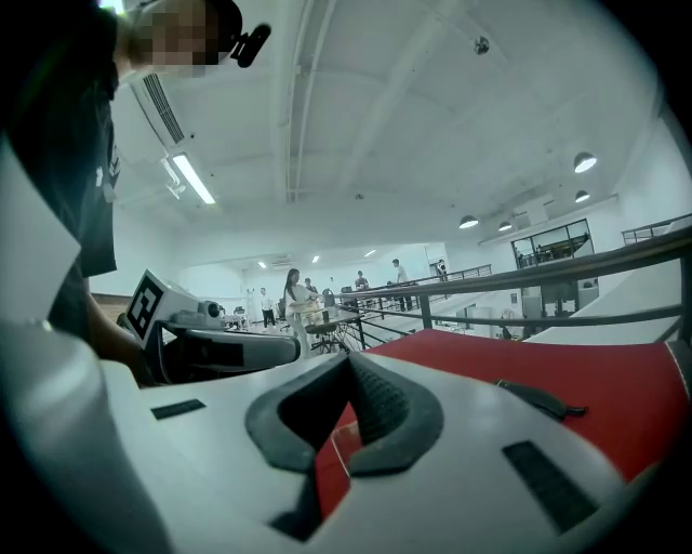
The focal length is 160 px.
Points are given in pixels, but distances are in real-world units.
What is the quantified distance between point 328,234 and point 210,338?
4014mm

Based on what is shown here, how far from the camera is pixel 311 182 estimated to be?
11.461 ft

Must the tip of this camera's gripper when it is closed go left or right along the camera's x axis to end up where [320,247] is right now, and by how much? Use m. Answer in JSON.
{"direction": "left", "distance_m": 0.618}

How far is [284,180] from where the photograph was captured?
3005 mm

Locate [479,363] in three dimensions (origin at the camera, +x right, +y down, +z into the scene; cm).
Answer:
(47.3, 32.6, 43.1)

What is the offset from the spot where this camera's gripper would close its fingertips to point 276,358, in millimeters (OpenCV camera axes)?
(-54, 23, 18)

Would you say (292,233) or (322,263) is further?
(322,263)

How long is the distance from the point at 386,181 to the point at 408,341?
13.426ft

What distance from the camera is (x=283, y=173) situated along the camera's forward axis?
2.811 metres

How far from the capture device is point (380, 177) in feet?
12.072

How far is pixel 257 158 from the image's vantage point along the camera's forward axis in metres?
2.404

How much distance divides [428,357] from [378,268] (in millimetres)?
5154

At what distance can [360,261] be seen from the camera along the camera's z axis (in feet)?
18.975

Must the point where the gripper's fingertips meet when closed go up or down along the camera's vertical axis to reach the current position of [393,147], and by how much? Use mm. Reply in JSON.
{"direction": "up", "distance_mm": 2574}

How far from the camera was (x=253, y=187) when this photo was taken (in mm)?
3105

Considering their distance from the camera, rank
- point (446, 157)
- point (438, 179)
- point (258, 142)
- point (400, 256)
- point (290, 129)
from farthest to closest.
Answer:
point (400, 256) → point (438, 179) → point (446, 157) → point (258, 142) → point (290, 129)

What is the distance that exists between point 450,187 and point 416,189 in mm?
1084

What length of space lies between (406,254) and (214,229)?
5.742 metres

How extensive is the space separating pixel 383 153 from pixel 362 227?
1.854m

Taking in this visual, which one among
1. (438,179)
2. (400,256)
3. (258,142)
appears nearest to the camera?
(258,142)

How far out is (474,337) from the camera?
64.1cm

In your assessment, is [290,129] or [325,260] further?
[325,260]

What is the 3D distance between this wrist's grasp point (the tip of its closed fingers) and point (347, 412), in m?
0.437

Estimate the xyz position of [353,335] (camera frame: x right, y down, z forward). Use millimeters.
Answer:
(131, 1199, 2870)

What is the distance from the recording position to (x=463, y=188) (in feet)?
13.317

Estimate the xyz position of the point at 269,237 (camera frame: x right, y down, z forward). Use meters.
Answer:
(-1.838, -0.813, 3.659)
